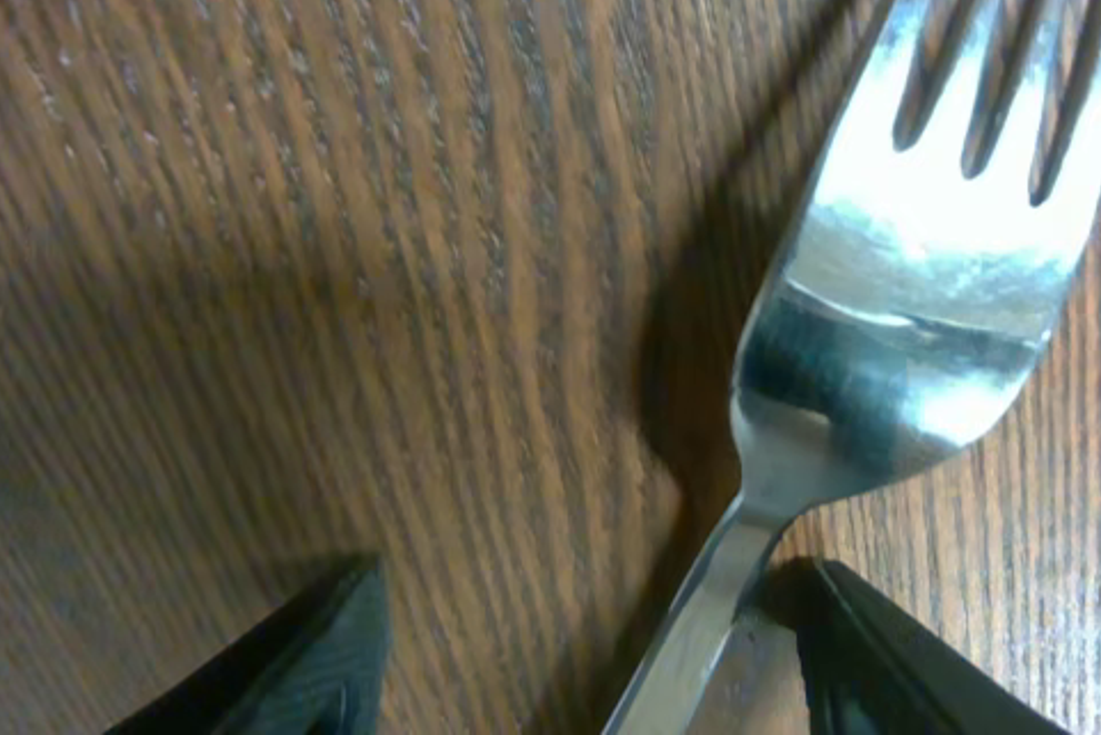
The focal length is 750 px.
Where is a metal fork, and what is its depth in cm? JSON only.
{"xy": [903, 319], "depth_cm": 6.6}
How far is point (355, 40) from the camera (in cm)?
7.5
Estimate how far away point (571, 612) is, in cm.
9.7
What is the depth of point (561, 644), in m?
0.099
